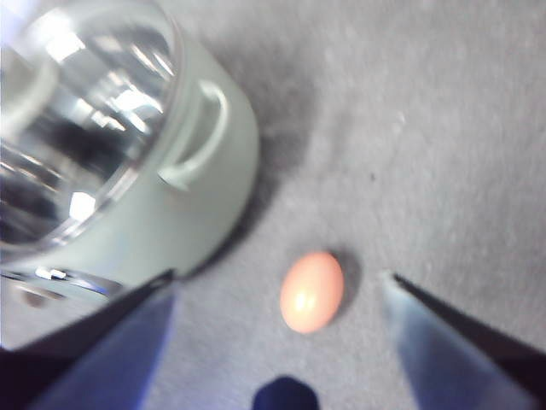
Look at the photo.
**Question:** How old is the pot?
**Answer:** The photo can't show how old the pot is.

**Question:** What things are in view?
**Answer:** A pale green pot with a glass lid, an orange-pink egg-shaped object and parts of the gripper are on or above a grey surface.

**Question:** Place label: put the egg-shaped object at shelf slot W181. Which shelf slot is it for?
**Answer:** It is for shelf slot W181.

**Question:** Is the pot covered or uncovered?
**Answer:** Covered

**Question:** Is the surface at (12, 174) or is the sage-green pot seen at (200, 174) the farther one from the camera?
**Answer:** The surface at (12, 174).

